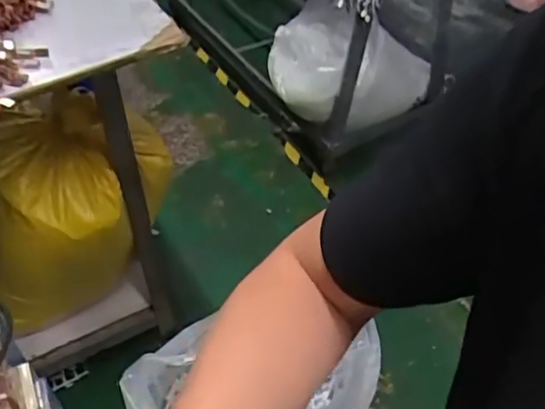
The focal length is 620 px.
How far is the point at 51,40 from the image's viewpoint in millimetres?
869

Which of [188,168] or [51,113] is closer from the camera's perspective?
[51,113]

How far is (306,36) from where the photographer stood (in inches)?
60.45

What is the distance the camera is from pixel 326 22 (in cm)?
150.5

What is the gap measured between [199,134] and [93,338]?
774 millimetres

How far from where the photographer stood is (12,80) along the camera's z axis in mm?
754

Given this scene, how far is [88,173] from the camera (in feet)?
3.29

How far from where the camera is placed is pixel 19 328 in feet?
4.02

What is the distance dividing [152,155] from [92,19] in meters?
0.27

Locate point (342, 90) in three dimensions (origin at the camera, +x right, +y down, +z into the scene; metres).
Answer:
(0.179, -0.292, 1.593)

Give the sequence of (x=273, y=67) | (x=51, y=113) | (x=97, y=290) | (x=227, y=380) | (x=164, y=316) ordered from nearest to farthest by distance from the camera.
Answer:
(x=227, y=380) < (x=51, y=113) < (x=97, y=290) < (x=164, y=316) < (x=273, y=67)

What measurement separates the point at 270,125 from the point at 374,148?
34.6 centimetres

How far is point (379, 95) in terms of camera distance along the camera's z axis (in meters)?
1.69

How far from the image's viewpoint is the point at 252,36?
1910 mm

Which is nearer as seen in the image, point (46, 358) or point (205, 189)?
point (46, 358)

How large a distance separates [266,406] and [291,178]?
1442mm

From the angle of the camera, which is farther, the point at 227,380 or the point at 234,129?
the point at 234,129

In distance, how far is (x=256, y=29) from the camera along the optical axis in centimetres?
189.4

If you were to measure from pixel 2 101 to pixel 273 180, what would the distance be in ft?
3.66

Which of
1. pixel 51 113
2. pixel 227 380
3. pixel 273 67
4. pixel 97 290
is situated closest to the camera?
pixel 227 380

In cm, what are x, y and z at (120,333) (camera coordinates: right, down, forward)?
(-33.2, 28.1, 133.3)

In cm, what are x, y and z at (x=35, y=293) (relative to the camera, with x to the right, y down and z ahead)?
(-45.2, 17.0, 115.8)

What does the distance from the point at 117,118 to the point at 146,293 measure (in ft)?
1.47
